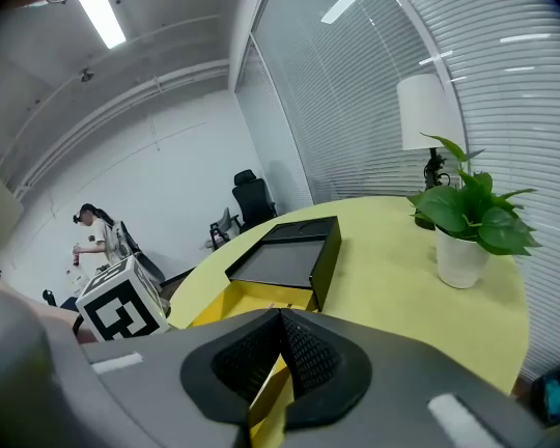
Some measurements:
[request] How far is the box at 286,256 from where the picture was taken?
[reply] approximately 34.0 cm
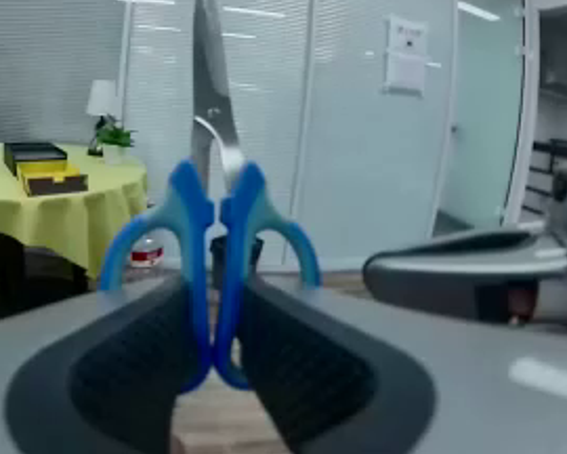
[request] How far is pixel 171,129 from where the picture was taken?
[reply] approximately 164.7 cm
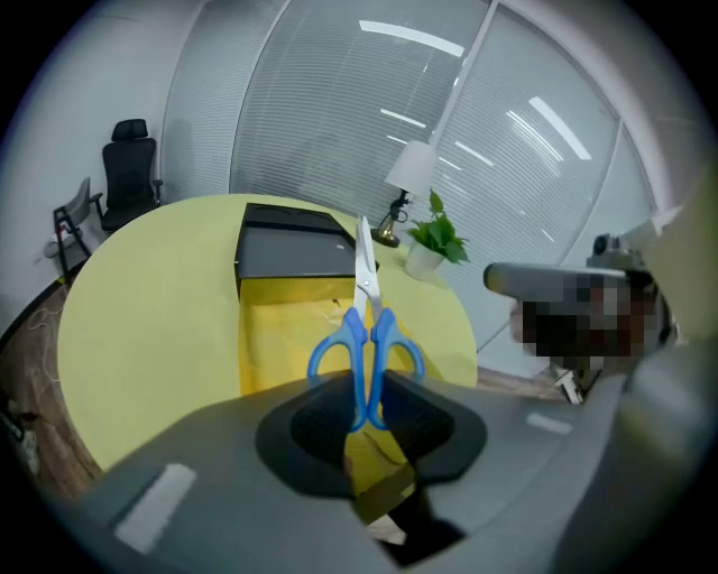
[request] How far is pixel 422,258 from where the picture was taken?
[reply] approximately 43.1 cm
